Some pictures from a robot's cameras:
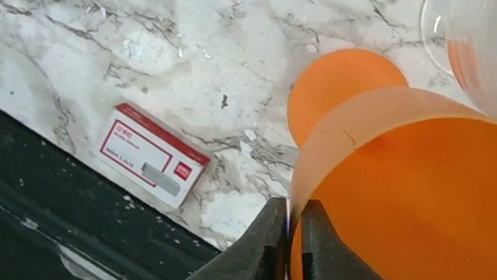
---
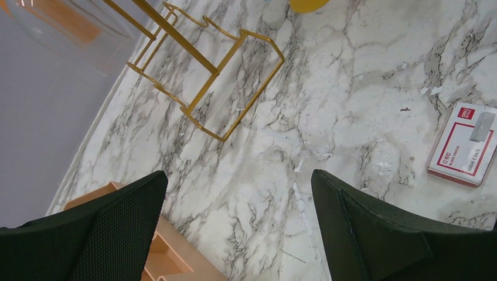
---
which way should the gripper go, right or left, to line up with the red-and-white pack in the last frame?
right
